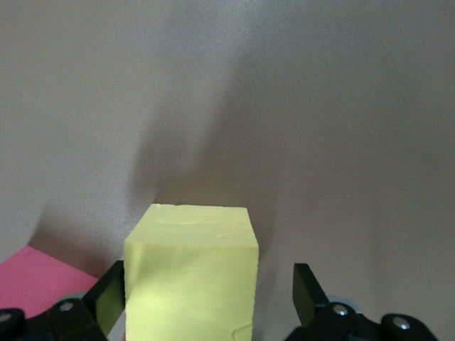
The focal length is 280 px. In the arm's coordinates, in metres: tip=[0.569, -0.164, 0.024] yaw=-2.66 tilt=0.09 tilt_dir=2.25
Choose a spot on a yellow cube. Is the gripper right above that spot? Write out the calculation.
Yellow cube: pixel (190, 273)
Where the gripper would land: (212, 277)
Error right in the picture ≈ -0.009 m
Error up in the picture ≈ 0.020 m
Picture right, in the arm's axes = (cos(yaw), sin(yaw)) = (cos(-2.66), sin(-2.66)) = (-0.886, -0.463)
Picture up, in the arm's axes = (-sin(yaw), cos(yaw)) = (0.463, -0.886)
Move = error right * picture right + error up * picture up = -0.009 * (-0.886, -0.463) + 0.020 * (0.463, -0.886) = (0.017, -0.014) m
Target = tip + move = (0.569, -0.164) + (0.017, -0.014) = (0.586, -0.178) m
Distance to move = sqrt(0.017^2 + (-0.014)^2) = 0.022 m
Lined up (within 0.02 m)? 0.022 >= 0.02, so no
